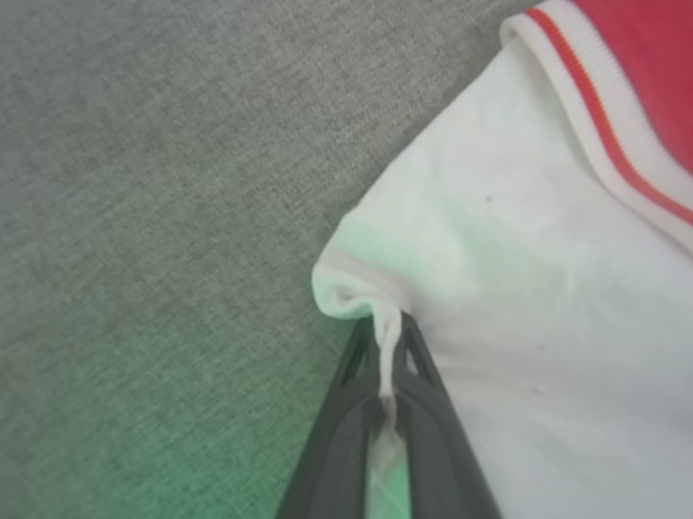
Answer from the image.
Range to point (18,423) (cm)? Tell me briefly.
The estimated depth of point (18,423) from the camera is 11.0 cm.
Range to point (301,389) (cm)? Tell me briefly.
The estimated depth of point (301,389) from the camera is 11.0 cm.
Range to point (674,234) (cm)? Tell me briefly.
The estimated depth of point (674,234) from the camera is 9.1 cm.
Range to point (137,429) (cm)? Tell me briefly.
The estimated depth of point (137,429) from the camera is 10.9 cm.
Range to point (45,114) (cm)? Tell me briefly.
The estimated depth of point (45,114) from the camera is 11.8 cm.
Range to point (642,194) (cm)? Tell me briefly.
The estimated depth of point (642,194) from the camera is 9.3 cm.
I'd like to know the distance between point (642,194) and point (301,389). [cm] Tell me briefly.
From point (642,194) to point (301,389) it is 10.4 cm.
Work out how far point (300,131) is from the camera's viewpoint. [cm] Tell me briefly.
The distance between the lens and point (300,131) is 11.7 cm.
